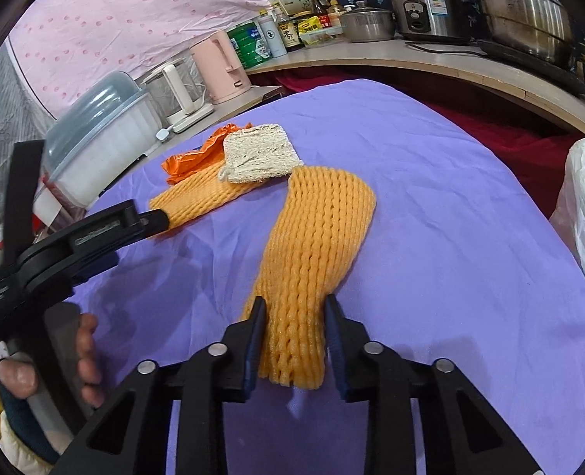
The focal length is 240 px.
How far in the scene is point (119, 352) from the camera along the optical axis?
14.0cm

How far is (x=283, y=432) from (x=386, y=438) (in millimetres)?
71

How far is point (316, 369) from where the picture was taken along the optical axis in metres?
0.095

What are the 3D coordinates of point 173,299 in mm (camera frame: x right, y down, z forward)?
(-89, 45, 159)

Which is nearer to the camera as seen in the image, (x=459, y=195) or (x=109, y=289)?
(x=459, y=195)

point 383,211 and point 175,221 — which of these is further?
point 175,221

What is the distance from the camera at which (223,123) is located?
388 mm

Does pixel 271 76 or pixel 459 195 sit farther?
pixel 271 76

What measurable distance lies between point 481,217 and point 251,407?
0.594ft

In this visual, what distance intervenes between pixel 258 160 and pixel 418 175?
14.2 centimetres

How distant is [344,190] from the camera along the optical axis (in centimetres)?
14.6

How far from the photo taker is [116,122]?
0.461 metres

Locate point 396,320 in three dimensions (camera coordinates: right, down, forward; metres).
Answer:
(0.052, 0.041, 0.107)

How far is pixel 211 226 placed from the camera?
199 millimetres

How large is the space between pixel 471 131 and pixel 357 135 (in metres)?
0.299

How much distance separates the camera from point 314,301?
0.364 ft

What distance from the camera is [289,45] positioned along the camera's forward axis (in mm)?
734

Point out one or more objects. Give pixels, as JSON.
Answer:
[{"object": "foam net", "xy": [313, 247]}]
